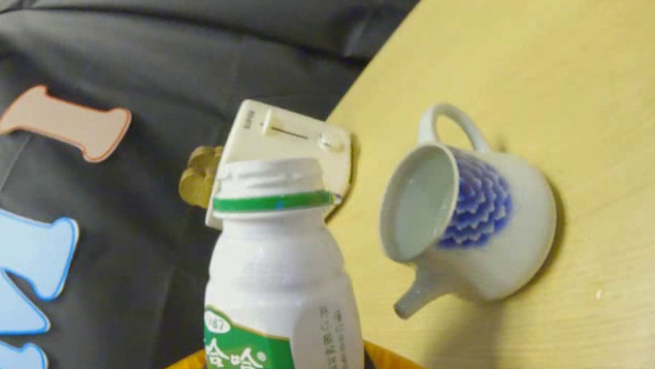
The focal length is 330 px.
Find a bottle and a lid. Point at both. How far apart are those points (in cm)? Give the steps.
Bottle: pixel (282, 337), depth ~ 8.3 cm
Lid: pixel (259, 184), depth ~ 9.0 cm
Offset in the image plane ~ 4.7 cm
Depth offset = 9.0 - 8.3 = 0.7 cm
Straight-line distance = sqrt(offset in the image plane**2 + depth offset**2) = sqrt(4.7**2 + 0.7**2) = 4.8 cm
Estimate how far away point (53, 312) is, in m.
0.461
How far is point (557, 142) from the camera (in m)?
0.132
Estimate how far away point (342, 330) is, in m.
0.092
